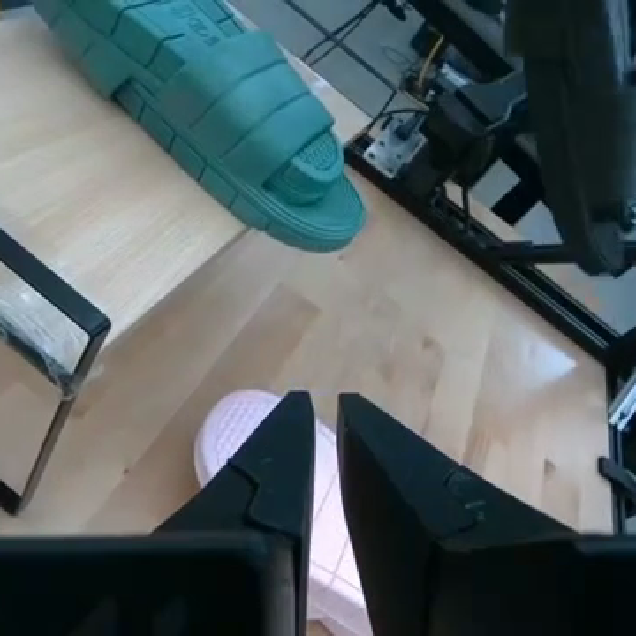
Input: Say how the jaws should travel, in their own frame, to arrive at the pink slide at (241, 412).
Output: Left: 0.036 m / down: 0.129 m / forward: 0.239 m
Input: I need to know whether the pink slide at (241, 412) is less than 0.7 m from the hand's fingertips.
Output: Yes
